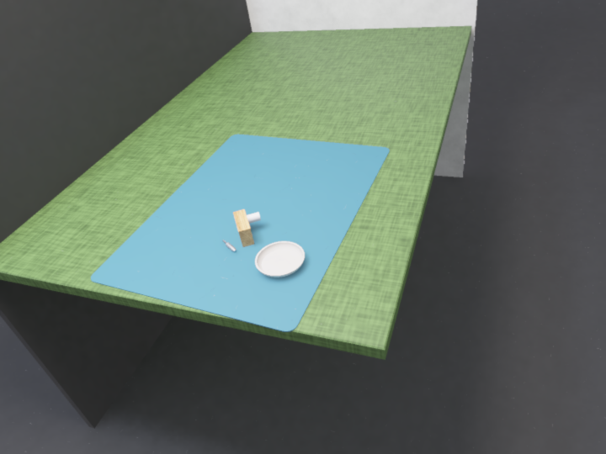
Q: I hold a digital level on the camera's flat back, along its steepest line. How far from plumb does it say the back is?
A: Approximately 38 deg
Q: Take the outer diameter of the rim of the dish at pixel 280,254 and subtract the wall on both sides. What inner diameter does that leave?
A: Approximately 85 mm
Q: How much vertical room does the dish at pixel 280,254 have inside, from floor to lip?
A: Approximately 11 mm
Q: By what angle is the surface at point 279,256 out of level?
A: Approximately 0 deg
